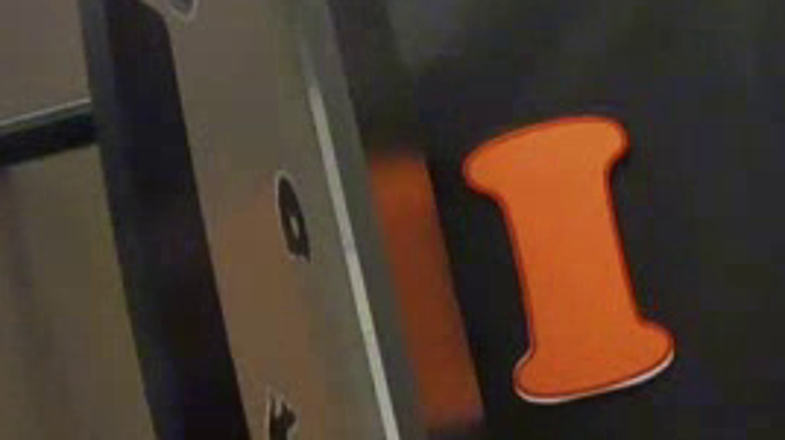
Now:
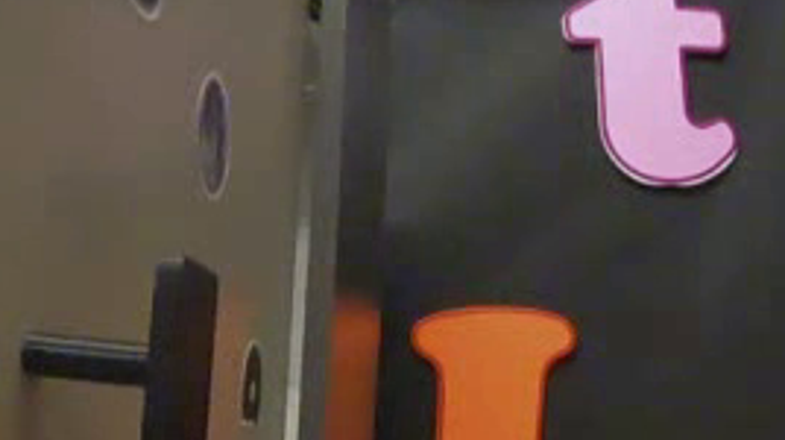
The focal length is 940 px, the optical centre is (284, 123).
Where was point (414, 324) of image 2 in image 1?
[462, 161]
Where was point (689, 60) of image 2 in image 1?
out of view
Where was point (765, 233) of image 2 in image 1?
out of view
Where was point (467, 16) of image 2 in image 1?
out of view
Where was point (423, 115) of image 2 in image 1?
out of view
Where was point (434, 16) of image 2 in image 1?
out of view
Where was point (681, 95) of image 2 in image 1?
out of view
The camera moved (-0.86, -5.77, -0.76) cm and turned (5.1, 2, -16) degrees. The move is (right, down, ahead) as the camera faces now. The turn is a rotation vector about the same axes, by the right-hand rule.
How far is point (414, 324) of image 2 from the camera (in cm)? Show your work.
In image 1: (462, 161)
Lens distortion: too large to triangulate
Estimated depth ≈ 91.9 cm
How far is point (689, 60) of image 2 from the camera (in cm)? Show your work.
In image 1: out of view, so can't triangulate
Estimated depth ≈ 95.1 cm
